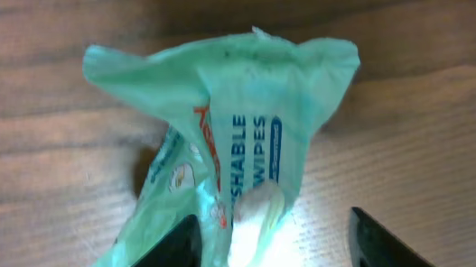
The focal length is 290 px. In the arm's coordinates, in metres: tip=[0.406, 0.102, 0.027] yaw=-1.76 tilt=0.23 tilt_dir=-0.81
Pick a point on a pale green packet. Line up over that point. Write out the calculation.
Pale green packet: at (245, 90)
Where the gripper would land: (266, 237)
Offset right in the picture ≈ -0.006 m
Offset up in the picture ≈ 0.048 m
Picture right, in the arm's axes = (cos(yaw), sin(yaw)) = (cos(-1.76), sin(-1.76)) = (-0.188, -0.982)
Picture up, in the arm's axes = (-sin(yaw), cos(yaw)) = (0.982, -0.188)
Move = offset right × picture right + offset up × picture up = -0.006 × (-0.188, -0.982) + 0.048 × (0.982, -0.188) = (0.048, -0.003) m
Target = tip + move = (0.406, 0.102) + (0.048, -0.003) = (0.454, 0.099) m
Length of the move = √(0.048² + (-0.003)²) = 0.048 m
Already lined up (within 0.02 m)? 0.048 ≥ 0.02, so no
